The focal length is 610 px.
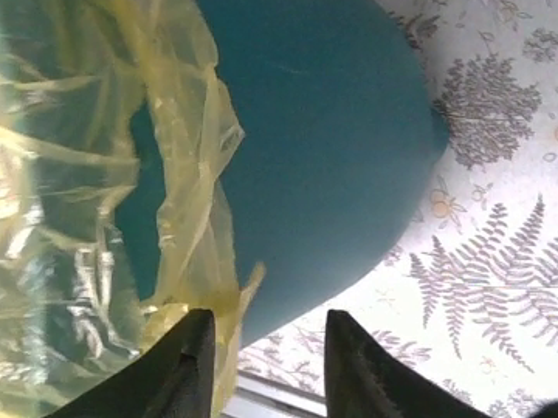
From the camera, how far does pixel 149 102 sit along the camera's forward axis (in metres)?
0.141

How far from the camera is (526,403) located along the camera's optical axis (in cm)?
34.8

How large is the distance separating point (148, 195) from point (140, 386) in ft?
0.199

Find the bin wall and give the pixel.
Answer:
(310, 127)

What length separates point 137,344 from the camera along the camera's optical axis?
140 millimetres

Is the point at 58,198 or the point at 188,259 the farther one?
the point at 188,259

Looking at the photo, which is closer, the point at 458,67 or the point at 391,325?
the point at 458,67

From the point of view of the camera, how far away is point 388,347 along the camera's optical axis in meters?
0.399

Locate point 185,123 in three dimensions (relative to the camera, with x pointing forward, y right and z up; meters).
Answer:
(0.145, -0.023, 0.020)

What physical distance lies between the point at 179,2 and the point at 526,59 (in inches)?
9.46

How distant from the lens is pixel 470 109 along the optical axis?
35.0cm

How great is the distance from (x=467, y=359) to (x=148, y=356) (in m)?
0.302

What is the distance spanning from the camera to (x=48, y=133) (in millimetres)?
124

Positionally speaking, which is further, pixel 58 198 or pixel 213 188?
pixel 213 188

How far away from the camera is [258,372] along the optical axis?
0.476 meters

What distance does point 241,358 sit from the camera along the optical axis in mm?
485

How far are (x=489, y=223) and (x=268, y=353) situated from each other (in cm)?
20.3

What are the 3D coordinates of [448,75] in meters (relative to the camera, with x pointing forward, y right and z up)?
(0.355, 0.098, 0.077)
